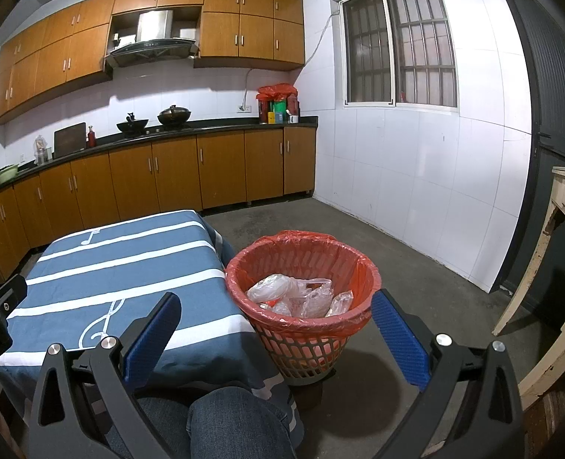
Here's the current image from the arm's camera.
Q: Estimate the true distance between the spot at (344, 57) and the spot at (329, 35). Answer in m.
A: The spot at (344, 57) and the spot at (329, 35) are 0.3 meters apart.
Q: Of the spot at (271, 68) and the spot at (434, 276), which has the smaller depth?
A: Of the spot at (271, 68) and the spot at (434, 276), the lower depth value goes to the spot at (434, 276).
Q: Say the depth of the spot at (344, 57). Answer in m.
A: Looking through the camera, the spot at (344, 57) is about 1.6 meters away.
Q: Of the spot at (252, 159) and the spot at (411, 305), which one is farther from the camera?
A: In terms of distance to the camera, between the spot at (411, 305) and the spot at (252, 159) the larger belongs to the spot at (252, 159).
Q: camera to the spot at (329, 35) distance pls
Answer in m.
A: Measured from the camera, the spot at (329, 35) is 1.5 meters away.
Q: What depth does the camera see the spot at (260, 160) at in m?
A: The depth of the spot at (260, 160) is 2.0 meters.
